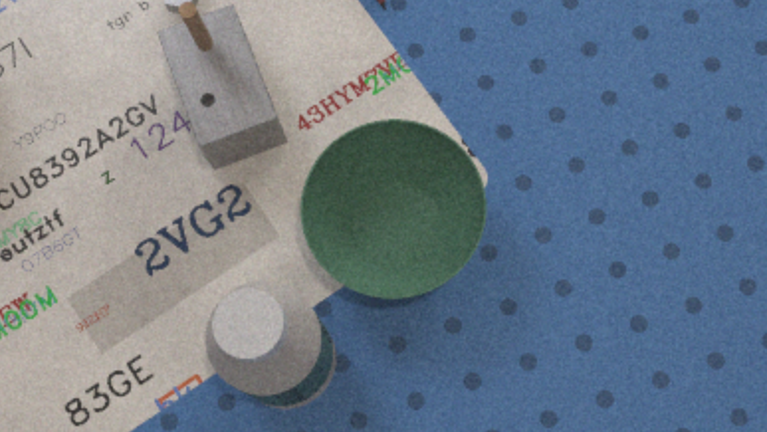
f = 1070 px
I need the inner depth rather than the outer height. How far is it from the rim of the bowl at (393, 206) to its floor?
0.03 m.

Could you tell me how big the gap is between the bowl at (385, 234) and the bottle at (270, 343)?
0.02 m.

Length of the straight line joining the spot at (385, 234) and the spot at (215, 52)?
0.13 m.

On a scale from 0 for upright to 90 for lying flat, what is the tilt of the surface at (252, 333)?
90°.

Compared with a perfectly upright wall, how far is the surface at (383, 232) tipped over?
90°.

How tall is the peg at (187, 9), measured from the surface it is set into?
0.04 m.

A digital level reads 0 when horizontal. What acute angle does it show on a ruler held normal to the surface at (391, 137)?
27°.

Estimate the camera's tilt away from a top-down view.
16°.

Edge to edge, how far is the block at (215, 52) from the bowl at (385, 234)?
0.03 m.

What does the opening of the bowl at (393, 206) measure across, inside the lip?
0.09 m.

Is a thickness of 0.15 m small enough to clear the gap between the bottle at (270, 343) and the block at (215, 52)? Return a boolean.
False

